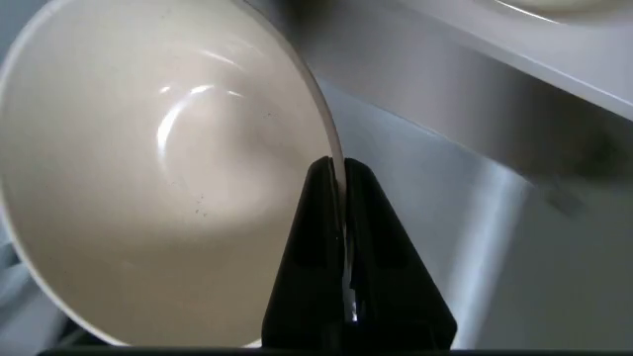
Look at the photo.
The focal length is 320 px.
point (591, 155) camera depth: 344 mm
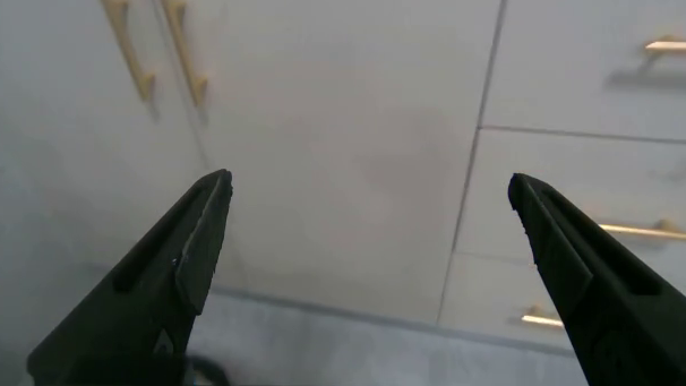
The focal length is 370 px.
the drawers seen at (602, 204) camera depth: 468 mm
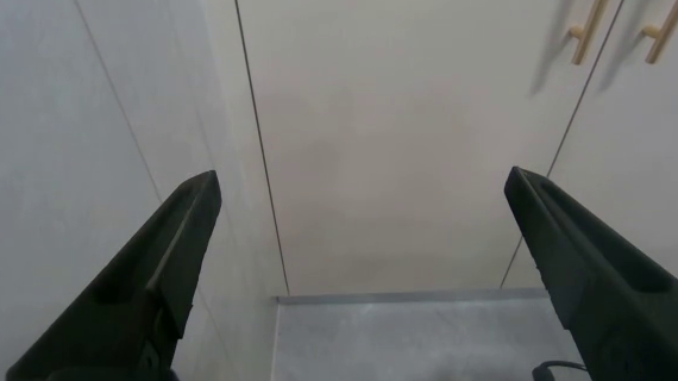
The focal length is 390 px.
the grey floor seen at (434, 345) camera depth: 751 mm
